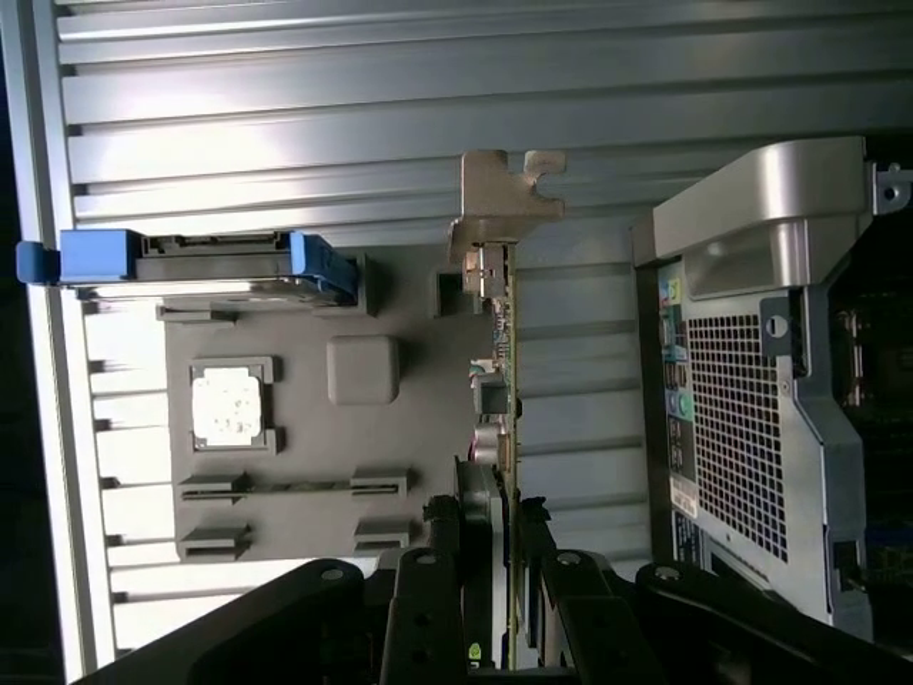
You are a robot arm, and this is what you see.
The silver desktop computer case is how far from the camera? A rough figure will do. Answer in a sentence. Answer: The picture puts the silver desktop computer case at a depth of 24 centimeters.
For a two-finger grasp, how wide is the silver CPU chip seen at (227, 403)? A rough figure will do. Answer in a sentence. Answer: The estimated width of the silver CPU chip seen at (227, 403) is 4 centimeters.
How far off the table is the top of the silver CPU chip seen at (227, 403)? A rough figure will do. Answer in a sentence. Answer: The top of the silver CPU chip seen at (227, 403) is 2 centimeters above the table.
